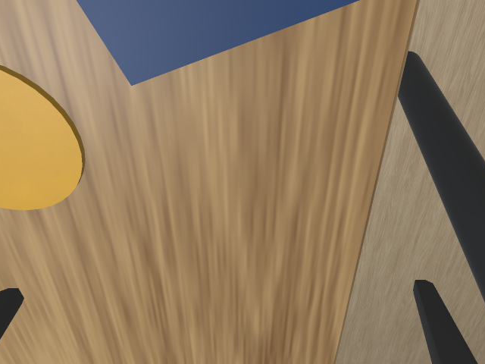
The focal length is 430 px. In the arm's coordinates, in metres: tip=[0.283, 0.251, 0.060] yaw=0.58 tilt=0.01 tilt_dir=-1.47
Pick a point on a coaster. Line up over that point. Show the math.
Coaster: pixel (27, 143)
Spot straight below the gripper: (261, 67)
Offset right in the picture ≈ -0.121 m
Offset up in the picture ≈ -0.038 m
Picture right, in the arm's axes = (cos(yaw), sin(yaw)) = (cos(0.58), sin(0.58)) = (0.836, 0.548)
Picture up, in the arm's axes = (-sin(yaw), cos(yaw)) = (-0.548, 0.836)
Move = offset right × picture right + offset up × picture up = -0.121 × (0.836, 0.548) + (-0.038) × (-0.548, 0.836) = (-0.080, -0.098) m
Goal = tip + move = (0.283, 0.251) + (-0.080, -0.098) = (0.203, 0.153) m
Length of the move = √((-0.080)² + (-0.098)²) = 0.127 m
Lined up to begin with (within 0.02 m)? 0.127 ≥ 0.02, so no
